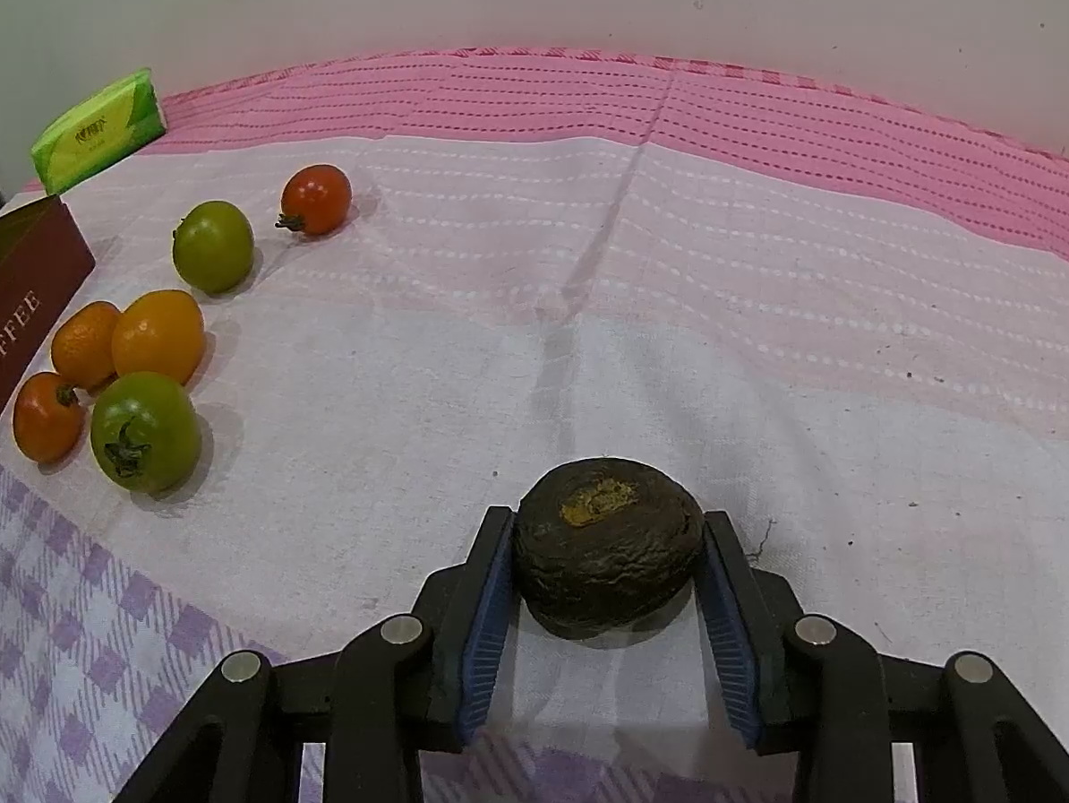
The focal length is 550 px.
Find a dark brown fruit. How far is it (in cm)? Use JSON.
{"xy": [606, 533], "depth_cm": 10.1}
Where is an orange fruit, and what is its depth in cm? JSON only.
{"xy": [158, 335], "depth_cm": 13.7}
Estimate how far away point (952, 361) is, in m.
0.166
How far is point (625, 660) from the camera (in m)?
0.107
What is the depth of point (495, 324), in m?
0.172
